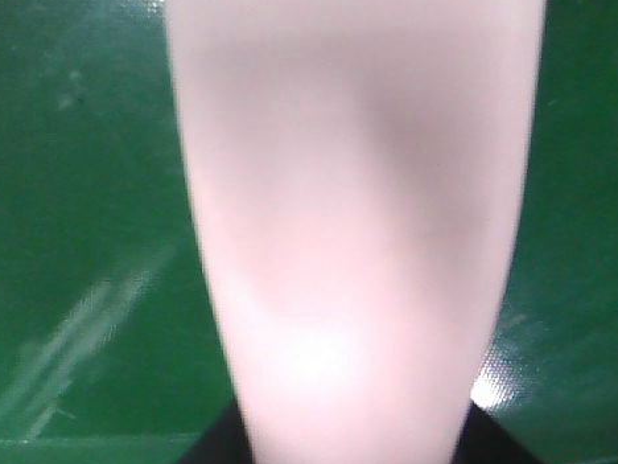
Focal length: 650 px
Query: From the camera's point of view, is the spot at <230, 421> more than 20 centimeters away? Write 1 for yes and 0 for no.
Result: 0
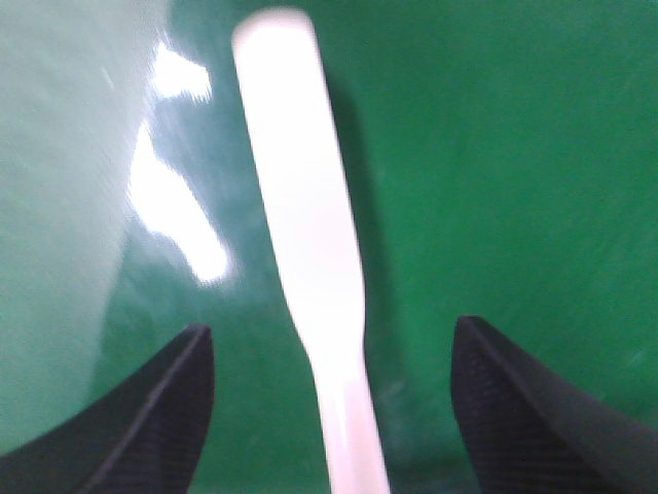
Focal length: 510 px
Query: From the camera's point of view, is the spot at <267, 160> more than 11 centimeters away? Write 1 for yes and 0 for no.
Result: 1
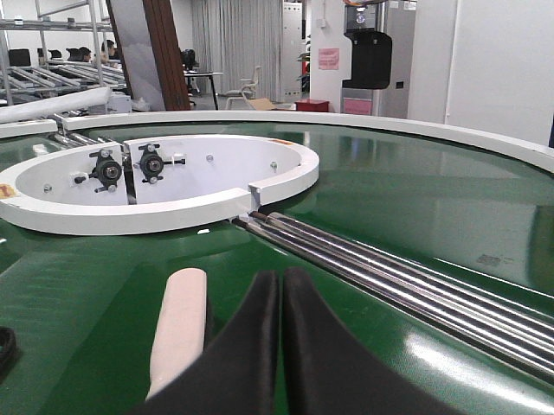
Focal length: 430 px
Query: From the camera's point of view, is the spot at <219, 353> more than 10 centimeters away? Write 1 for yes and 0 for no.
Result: 0
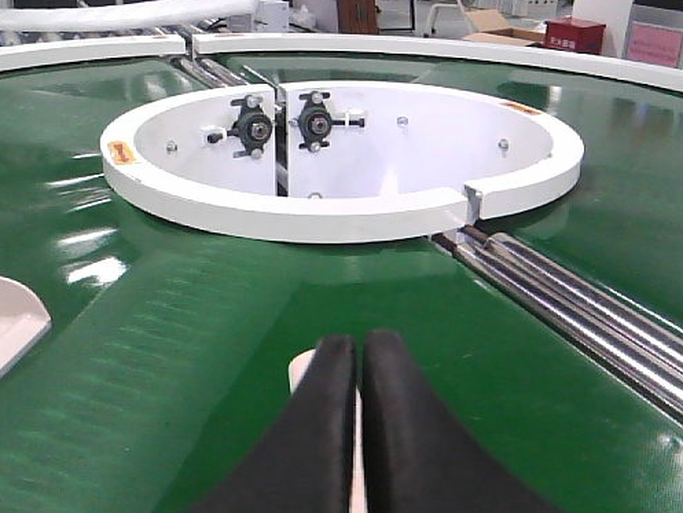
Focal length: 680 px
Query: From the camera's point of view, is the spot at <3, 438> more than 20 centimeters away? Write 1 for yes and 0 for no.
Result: 1
